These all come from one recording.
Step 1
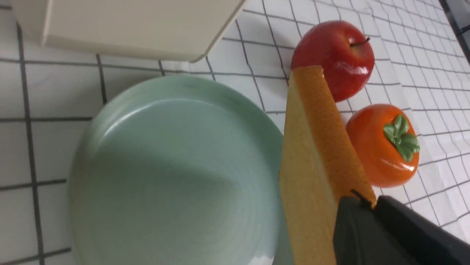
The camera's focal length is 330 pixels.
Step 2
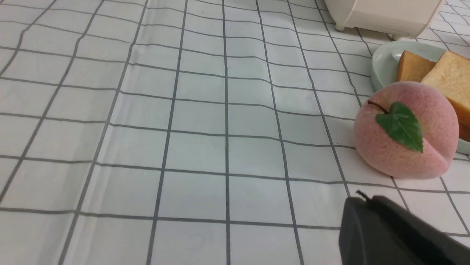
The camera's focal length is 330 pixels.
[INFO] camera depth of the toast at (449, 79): 33.2 cm
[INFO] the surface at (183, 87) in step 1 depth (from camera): 27.7 cm
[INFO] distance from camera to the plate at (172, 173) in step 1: 25.3 cm
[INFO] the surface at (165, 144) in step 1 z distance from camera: 25.8 cm
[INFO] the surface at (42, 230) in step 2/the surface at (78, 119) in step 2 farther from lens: The surface at (78, 119) in step 2
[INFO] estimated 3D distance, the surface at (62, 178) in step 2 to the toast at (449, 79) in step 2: 35.8 cm
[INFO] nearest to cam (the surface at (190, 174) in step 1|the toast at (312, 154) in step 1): The toast at (312, 154) in step 1
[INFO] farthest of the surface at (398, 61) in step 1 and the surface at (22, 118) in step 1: The surface at (398, 61) in step 1
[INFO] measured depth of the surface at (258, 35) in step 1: 38.9 cm
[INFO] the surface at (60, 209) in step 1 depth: 20.9 cm
